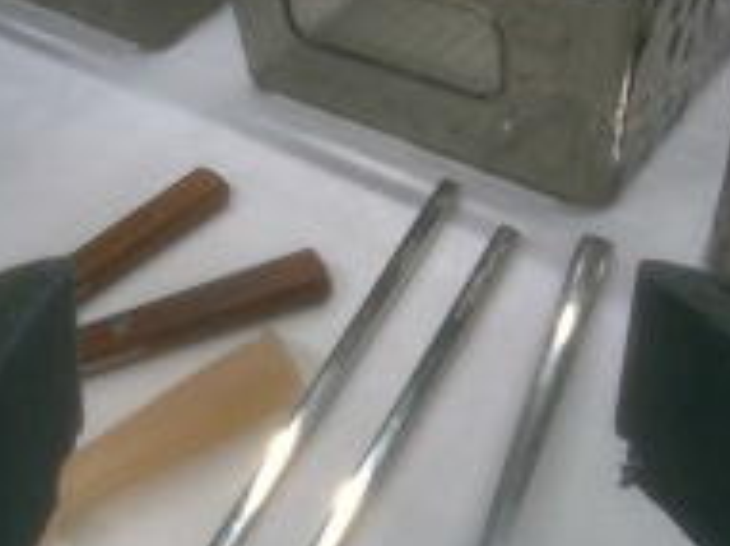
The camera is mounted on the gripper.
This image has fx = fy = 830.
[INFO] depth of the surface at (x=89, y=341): 0.235 m
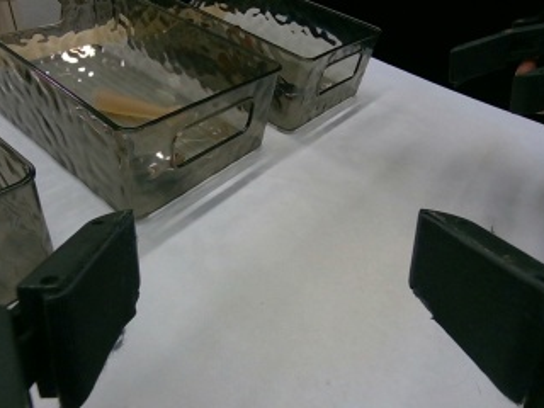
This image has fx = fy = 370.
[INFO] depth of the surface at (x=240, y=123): 0.308 m
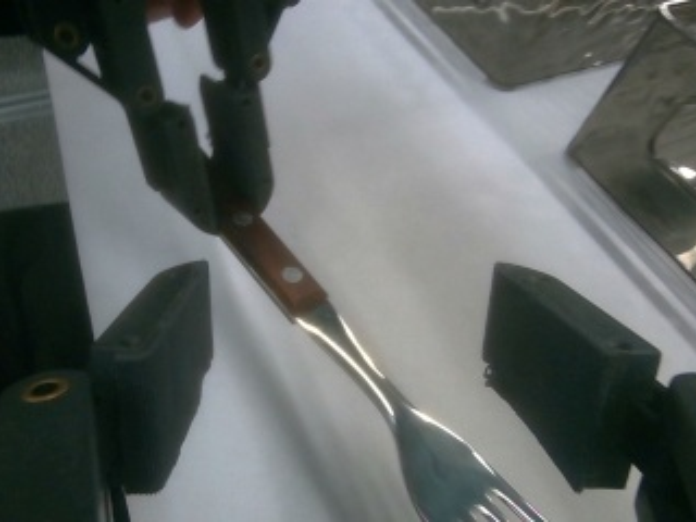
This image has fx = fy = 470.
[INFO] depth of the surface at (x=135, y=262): 0.187 m
